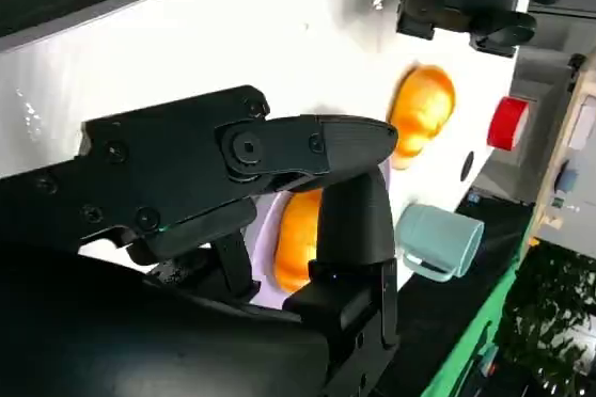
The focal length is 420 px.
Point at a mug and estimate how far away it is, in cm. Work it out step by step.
Location: (439, 238)
Edge pixels: (425, 276), (445, 211)
Span in pixels = √((445 − 425)² + (276 − 211)²) = 68 px
Actual span ≈ 8.9 cm
Depth = focal length × actual span ÷ span in pixels = 420 × 8.9 ÷ 68 = 55.0 cm
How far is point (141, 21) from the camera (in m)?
0.175
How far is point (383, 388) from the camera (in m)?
0.890
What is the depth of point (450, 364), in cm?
93.8
